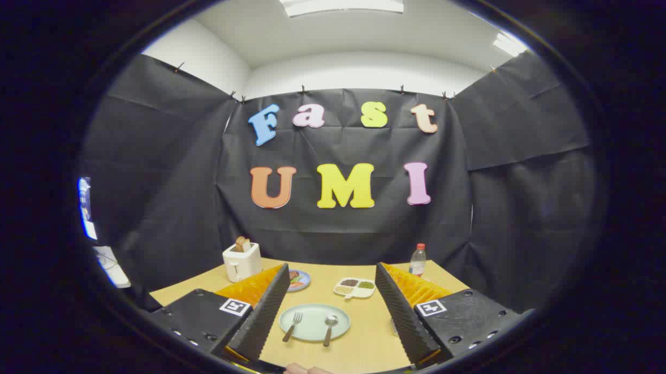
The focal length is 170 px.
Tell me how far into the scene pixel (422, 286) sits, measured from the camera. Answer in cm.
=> 8.8 cm
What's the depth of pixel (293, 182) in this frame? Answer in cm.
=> 111.6 cm
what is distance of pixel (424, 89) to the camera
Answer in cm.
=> 116.5 cm
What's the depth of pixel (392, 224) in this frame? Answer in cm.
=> 102.4 cm
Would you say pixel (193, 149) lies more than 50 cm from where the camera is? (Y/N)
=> Y
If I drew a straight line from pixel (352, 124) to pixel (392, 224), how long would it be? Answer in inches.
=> 32.5 in
